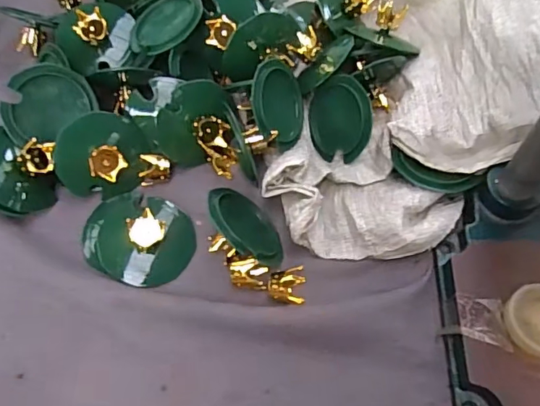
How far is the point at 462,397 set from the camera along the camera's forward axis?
349 millimetres

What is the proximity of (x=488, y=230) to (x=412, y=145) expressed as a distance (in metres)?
0.09

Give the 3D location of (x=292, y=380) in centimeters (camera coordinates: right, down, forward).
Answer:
(1.7, 12.7, 36.1)

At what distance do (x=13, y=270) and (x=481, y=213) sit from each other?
37.9 centimetres

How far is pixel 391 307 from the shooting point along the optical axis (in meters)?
0.38

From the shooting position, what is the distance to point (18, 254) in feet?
1.34

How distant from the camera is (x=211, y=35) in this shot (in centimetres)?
44.5

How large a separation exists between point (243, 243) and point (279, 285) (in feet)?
0.14

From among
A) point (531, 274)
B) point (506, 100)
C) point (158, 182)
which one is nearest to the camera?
point (531, 274)

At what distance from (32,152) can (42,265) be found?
0.306ft

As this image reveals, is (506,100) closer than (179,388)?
No

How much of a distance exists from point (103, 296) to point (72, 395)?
71mm

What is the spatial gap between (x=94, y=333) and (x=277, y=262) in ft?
0.48

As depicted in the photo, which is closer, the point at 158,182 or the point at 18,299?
the point at 18,299

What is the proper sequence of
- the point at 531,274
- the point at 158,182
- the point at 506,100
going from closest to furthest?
the point at 531,274 < the point at 506,100 < the point at 158,182

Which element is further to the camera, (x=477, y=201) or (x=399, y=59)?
(x=399, y=59)

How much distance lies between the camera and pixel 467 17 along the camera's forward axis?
442 millimetres

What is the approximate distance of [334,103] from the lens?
0.45m

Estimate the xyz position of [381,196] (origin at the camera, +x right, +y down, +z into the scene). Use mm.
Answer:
(92, -5, 409)

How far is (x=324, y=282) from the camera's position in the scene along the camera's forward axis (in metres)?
0.39

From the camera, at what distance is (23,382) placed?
0.37 metres

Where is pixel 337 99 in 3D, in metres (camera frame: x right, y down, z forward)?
(0.062, -0.095, 0.452)

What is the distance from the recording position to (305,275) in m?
0.39
